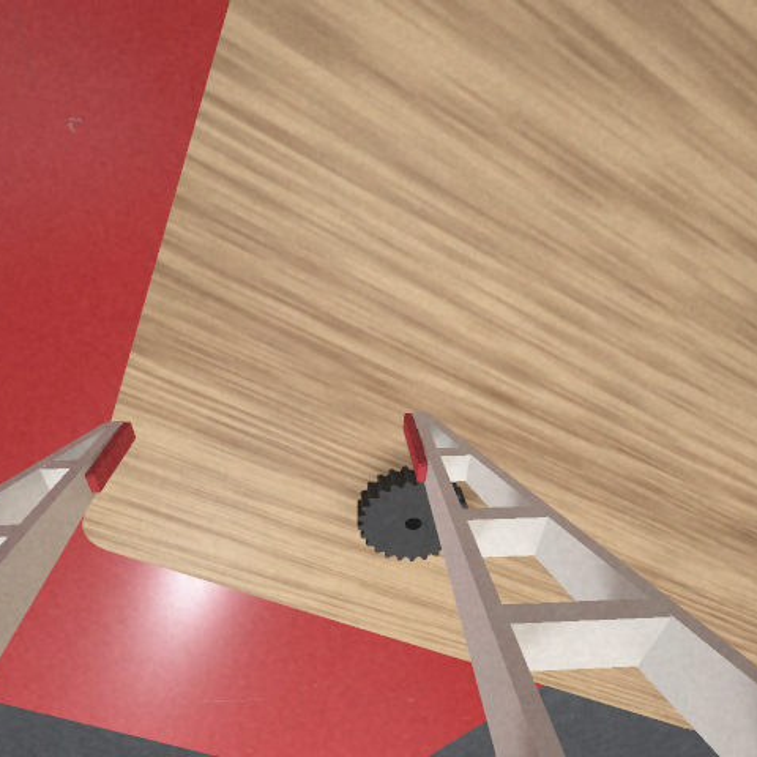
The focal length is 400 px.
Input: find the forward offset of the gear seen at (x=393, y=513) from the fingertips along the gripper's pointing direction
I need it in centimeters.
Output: 4.0cm along the approach axis.
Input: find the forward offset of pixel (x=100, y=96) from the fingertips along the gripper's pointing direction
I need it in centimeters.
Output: 5.8cm along the approach axis.
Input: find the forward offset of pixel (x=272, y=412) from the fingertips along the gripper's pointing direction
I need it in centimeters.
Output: 5.4cm along the approach axis.
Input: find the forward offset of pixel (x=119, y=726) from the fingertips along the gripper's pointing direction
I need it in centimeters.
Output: 5.2cm along the approach axis.
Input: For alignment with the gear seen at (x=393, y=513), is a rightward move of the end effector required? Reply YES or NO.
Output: YES.
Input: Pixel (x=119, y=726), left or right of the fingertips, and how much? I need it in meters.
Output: Roughly 0.144m to the left for pixel (x=119, y=726).
